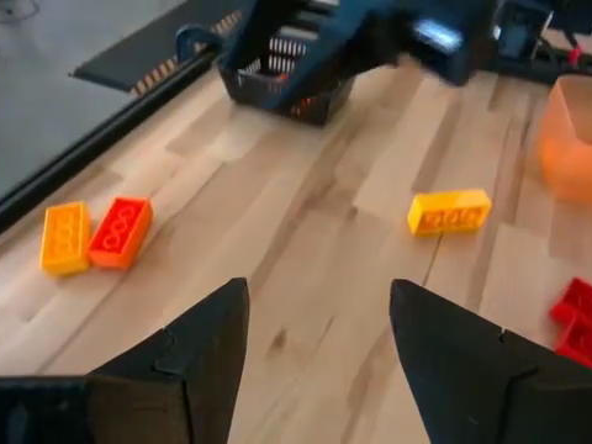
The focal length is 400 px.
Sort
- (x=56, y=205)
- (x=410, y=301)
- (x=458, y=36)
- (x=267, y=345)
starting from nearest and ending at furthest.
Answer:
(x=410, y=301), (x=458, y=36), (x=267, y=345), (x=56, y=205)

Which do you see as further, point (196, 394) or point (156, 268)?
point (156, 268)

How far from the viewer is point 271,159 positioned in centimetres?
43.0

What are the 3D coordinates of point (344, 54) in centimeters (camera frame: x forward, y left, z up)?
(22.0, -2.7, 9.1)

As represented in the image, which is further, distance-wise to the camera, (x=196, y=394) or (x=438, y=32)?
(x=438, y=32)

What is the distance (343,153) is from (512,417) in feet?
1.29

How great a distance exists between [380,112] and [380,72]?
98mm

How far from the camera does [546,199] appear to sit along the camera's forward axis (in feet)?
1.30

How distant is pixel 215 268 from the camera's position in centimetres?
33.8

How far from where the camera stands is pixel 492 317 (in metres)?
0.31

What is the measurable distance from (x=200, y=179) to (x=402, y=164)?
213 mm

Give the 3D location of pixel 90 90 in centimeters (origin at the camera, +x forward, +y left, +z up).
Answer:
(205.4, 107.7, 68.8)

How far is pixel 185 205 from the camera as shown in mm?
386

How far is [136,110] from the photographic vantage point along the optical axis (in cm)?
46.1

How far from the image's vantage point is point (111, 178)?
1.344 ft

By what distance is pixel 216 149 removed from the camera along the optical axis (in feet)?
1.44

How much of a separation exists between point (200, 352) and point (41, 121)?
224.9 centimetres

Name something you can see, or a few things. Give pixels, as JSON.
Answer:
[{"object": "black basket", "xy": [287, 74]}]
